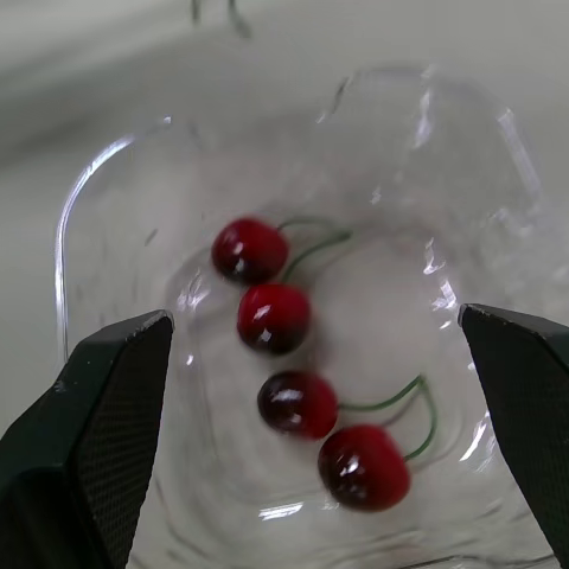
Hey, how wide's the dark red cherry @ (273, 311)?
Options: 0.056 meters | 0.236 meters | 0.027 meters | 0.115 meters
0.027 meters
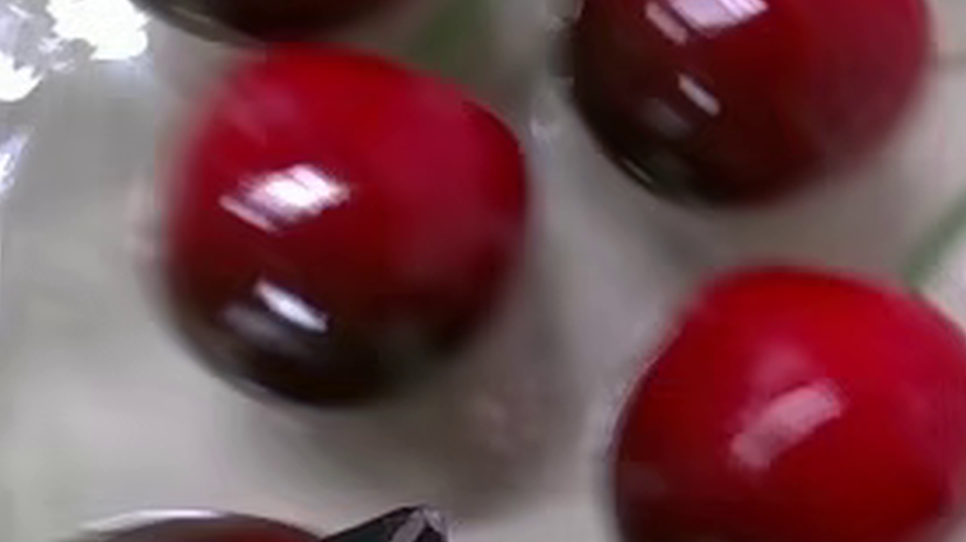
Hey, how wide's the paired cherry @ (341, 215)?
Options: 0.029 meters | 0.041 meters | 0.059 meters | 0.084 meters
0.029 meters
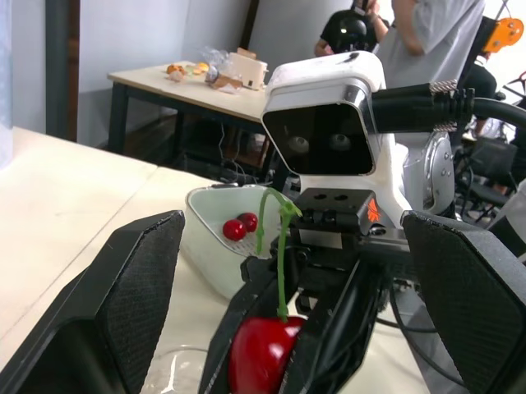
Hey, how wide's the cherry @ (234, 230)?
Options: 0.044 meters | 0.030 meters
0.030 meters
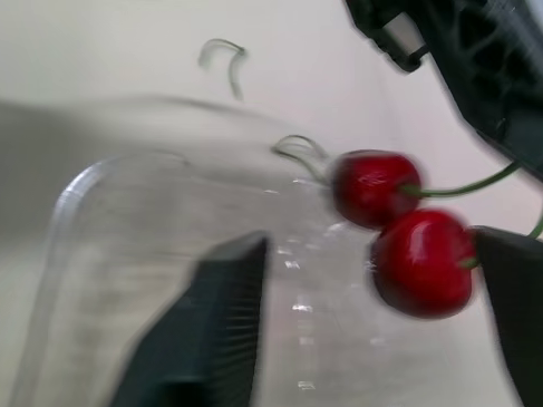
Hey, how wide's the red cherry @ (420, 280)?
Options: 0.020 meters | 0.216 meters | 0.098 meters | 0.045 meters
0.020 meters
